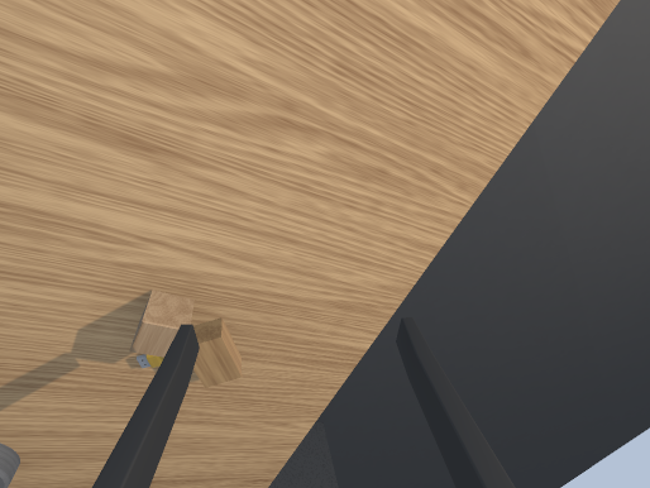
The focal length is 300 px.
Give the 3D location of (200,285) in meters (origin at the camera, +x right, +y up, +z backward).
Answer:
(-0.103, -0.033, -0.244)

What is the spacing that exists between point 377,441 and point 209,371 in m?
2.17

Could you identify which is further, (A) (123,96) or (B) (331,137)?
(B) (331,137)

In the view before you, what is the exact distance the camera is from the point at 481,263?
136.3cm

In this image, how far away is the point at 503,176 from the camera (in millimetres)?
1131

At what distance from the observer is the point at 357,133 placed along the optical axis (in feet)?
0.68

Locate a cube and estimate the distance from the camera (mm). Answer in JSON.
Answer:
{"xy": [161, 323], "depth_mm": 215}

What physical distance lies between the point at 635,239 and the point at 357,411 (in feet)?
5.28

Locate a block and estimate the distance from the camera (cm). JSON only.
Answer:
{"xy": [216, 354], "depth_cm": 26.2}

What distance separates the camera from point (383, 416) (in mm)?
1904

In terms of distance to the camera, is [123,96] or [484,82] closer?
[123,96]

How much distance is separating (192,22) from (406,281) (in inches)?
10.32

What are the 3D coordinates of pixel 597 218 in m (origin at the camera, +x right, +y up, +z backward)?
(1.149, 0.118, -1.388)

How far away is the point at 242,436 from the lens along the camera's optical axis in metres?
0.38

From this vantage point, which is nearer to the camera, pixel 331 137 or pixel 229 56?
pixel 229 56

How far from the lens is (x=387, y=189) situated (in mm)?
239

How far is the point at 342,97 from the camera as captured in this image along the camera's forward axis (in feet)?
0.63

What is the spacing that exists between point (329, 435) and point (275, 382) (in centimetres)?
181.3

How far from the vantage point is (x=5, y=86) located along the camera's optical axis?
142 mm
